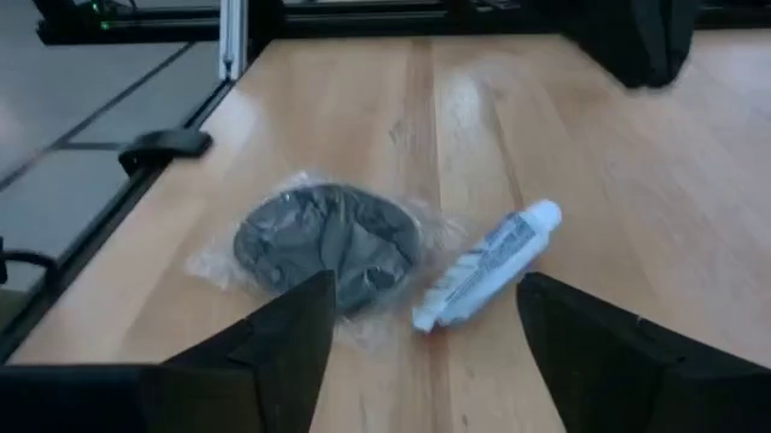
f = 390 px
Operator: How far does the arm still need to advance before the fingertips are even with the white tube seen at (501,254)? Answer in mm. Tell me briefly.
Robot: 57 millimetres along the approach axis.
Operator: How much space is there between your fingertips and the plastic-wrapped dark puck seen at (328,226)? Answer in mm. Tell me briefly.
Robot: Around 94 millimetres, I'd say.
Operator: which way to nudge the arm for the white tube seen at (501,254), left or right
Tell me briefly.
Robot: Right, I think.
